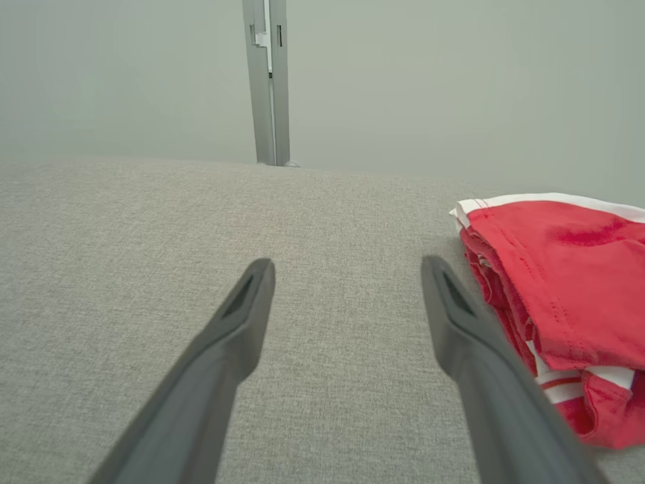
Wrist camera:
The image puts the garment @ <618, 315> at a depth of eighteen centimetres.
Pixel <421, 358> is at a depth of twenty-two centimetres.
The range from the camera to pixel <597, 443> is seventeen centimetres.
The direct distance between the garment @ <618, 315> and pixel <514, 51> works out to sixty-four centimetres.
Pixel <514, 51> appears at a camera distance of sixty-five centimetres.
